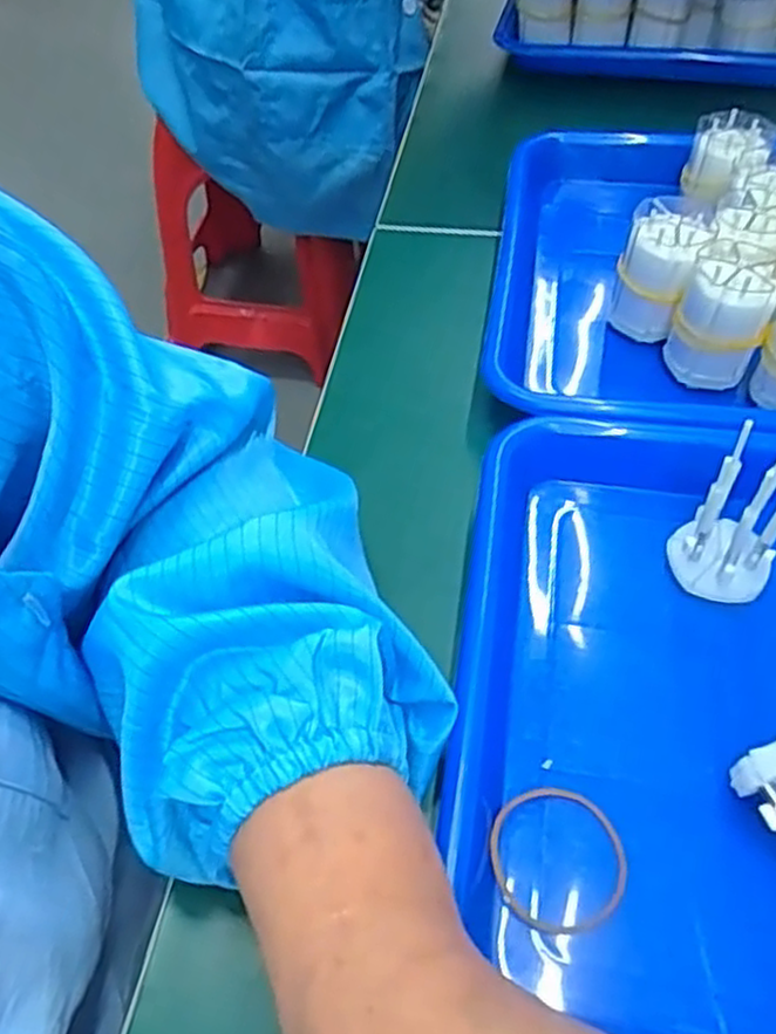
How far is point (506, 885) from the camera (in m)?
0.28
